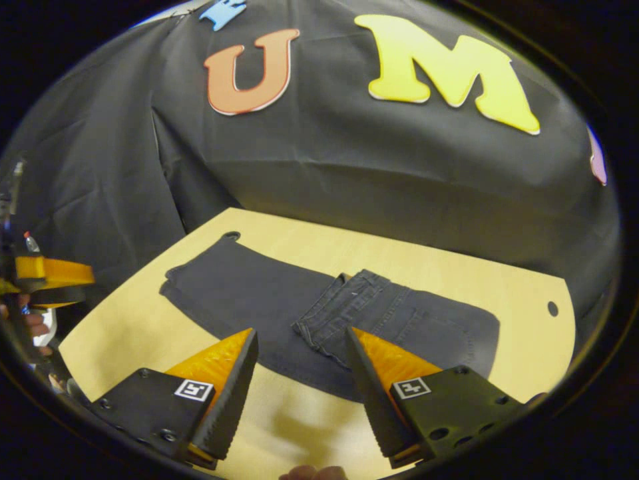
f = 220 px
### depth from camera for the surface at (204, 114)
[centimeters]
52.3 centimeters

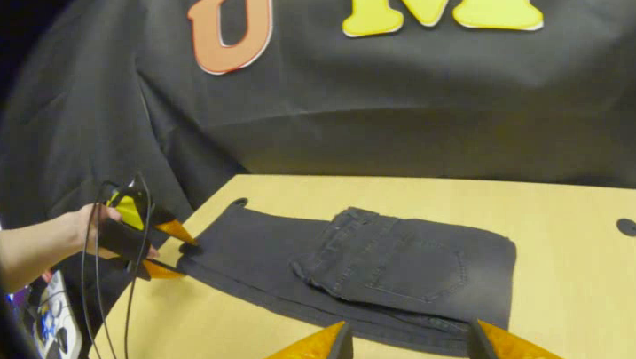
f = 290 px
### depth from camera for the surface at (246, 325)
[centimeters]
37.8 centimeters

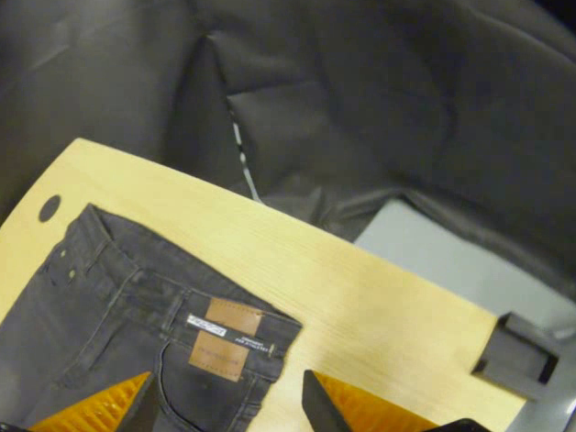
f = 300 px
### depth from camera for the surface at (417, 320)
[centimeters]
19.1 centimeters

